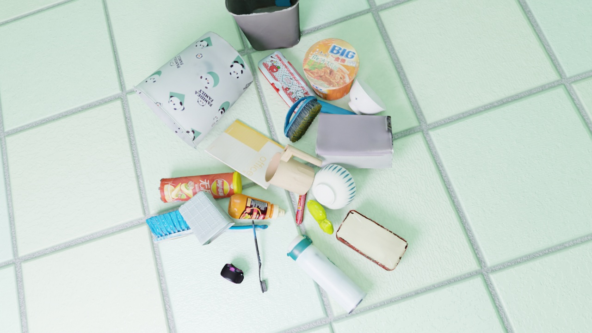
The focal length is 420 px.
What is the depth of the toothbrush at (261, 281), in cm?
110.2
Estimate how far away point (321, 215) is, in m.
1.079
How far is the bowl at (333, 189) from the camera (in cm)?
108.2
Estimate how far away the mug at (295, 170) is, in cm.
108.5
